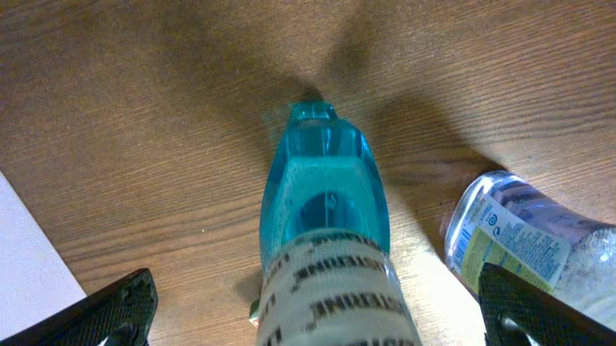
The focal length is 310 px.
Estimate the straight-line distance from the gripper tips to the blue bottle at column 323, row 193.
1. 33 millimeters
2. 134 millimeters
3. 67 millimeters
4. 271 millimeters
1

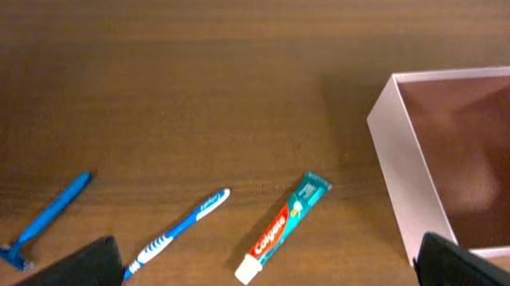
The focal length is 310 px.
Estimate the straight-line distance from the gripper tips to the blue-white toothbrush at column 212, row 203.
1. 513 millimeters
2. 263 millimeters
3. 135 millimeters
2

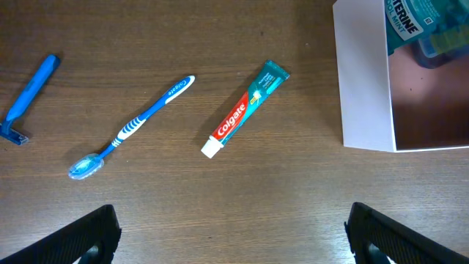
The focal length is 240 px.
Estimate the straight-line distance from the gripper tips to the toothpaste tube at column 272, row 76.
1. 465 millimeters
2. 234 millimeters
2

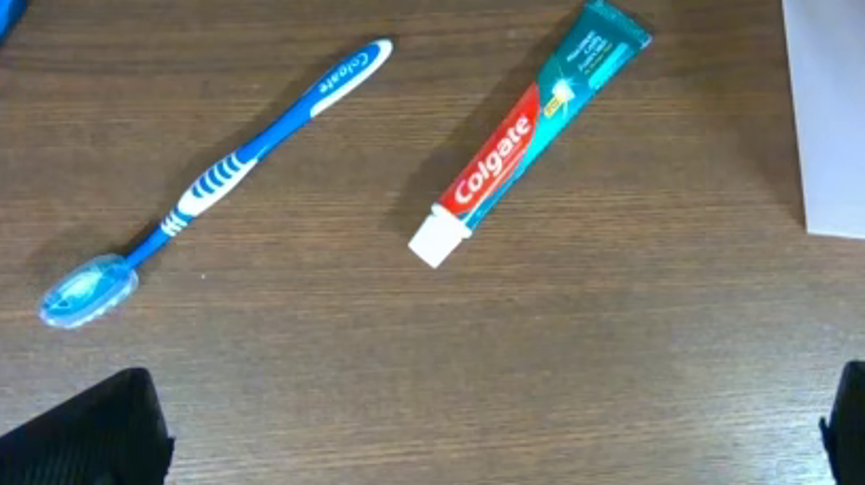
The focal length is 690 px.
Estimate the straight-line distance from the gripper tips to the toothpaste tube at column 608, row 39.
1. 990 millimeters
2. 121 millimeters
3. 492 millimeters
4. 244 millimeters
4

